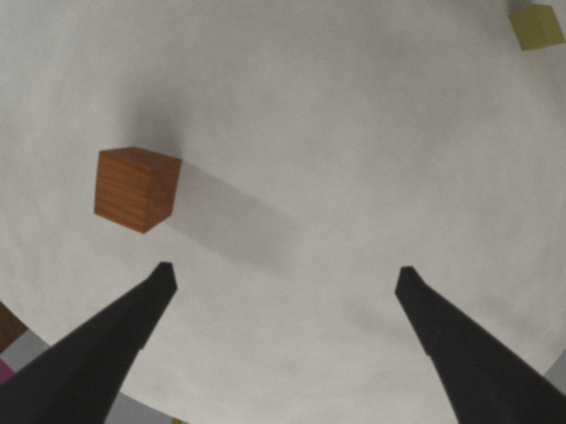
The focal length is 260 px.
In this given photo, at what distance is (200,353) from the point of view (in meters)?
0.176

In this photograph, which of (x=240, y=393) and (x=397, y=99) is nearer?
(x=397, y=99)

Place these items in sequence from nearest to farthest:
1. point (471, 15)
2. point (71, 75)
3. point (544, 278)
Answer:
1. point (471, 15)
2. point (71, 75)
3. point (544, 278)

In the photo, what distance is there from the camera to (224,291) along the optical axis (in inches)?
6.20

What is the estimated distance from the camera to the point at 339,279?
0.151 meters

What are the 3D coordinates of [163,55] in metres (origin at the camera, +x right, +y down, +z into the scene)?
(-0.068, -0.089, 0.119)

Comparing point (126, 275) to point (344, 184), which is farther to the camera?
point (126, 275)

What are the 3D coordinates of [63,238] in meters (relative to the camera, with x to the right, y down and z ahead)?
(-0.174, 0.021, 0.156)

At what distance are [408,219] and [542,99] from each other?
146 millimetres

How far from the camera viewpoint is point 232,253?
0.491 feet

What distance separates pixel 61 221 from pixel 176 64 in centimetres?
14.6

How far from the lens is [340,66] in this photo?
0.118m

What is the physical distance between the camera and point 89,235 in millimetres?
153

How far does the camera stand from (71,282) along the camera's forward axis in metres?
0.167

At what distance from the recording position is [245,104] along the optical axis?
0.126 meters

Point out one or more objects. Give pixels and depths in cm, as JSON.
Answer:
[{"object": "block", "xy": [135, 187], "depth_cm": 10.6}]

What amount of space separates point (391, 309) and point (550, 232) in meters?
0.158

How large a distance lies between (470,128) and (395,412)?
26.2 cm
